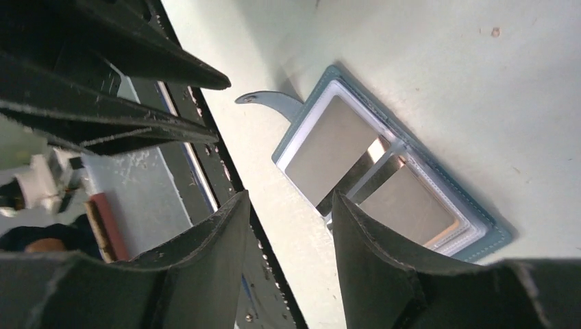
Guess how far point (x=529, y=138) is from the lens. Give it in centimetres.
15.2cm

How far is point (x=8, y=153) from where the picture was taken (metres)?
1.462m

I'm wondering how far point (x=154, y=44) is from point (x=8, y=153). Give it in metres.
1.867m

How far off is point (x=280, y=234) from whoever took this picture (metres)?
0.299m

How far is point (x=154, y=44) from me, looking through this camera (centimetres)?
16.6cm

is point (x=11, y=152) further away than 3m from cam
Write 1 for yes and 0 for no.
0

